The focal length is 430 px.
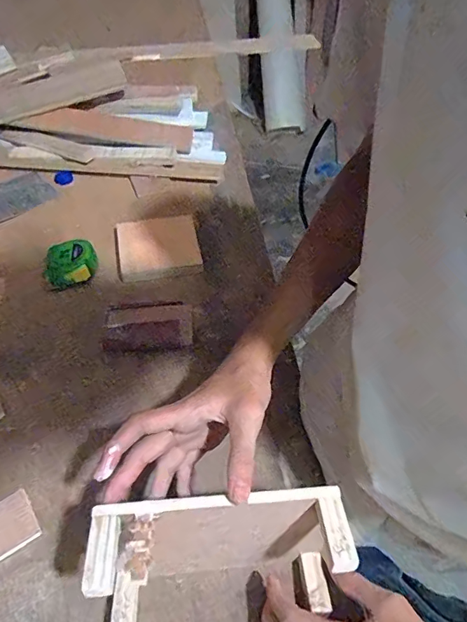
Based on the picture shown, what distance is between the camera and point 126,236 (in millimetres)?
650

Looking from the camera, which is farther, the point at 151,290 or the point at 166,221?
the point at 166,221

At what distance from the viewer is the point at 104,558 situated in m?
0.29

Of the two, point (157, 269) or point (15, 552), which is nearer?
point (15, 552)

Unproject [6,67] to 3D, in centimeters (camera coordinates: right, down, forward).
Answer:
(-45.3, -48.6, 86.3)

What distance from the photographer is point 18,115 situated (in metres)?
0.79

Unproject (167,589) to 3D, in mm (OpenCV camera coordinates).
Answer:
(-60, 250, 387)

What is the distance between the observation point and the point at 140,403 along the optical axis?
508 millimetres

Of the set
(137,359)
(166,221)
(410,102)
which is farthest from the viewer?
(166,221)

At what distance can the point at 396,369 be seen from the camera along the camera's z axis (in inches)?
12.15

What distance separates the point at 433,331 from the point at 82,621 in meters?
0.38

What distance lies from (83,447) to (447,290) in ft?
1.29

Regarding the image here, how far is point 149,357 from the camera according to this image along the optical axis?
53.4cm

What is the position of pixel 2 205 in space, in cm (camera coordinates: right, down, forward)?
(-39.0, -17.8, 73.0)

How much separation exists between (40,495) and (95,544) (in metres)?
0.17

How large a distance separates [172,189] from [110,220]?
12.5 centimetres

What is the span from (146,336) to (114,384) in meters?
0.07

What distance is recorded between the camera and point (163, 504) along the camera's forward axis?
0.32m

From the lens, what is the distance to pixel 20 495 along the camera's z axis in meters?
0.43

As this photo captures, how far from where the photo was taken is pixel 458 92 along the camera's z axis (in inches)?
8.37

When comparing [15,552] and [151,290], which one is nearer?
[15,552]

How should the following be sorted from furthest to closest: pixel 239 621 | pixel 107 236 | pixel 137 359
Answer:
1. pixel 107 236
2. pixel 137 359
3. pixel 239 621

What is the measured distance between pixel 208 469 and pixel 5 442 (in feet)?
0.73
